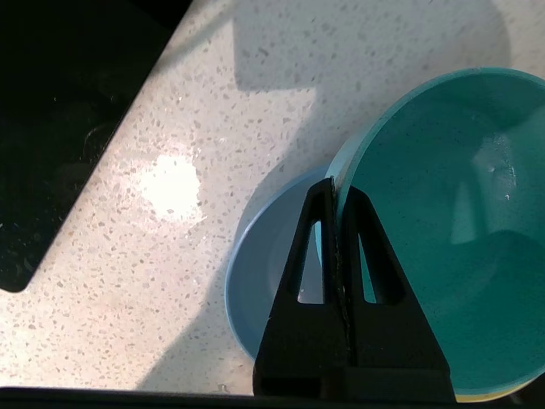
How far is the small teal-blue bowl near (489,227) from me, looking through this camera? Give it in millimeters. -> 180 mm
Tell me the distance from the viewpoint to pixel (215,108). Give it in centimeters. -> 21.9 cm
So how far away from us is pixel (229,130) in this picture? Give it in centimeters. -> 22.6 cm
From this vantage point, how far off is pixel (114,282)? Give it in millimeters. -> 258 mm
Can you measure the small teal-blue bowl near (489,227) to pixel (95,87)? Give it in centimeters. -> 22.1 cm
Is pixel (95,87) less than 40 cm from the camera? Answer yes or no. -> Yes
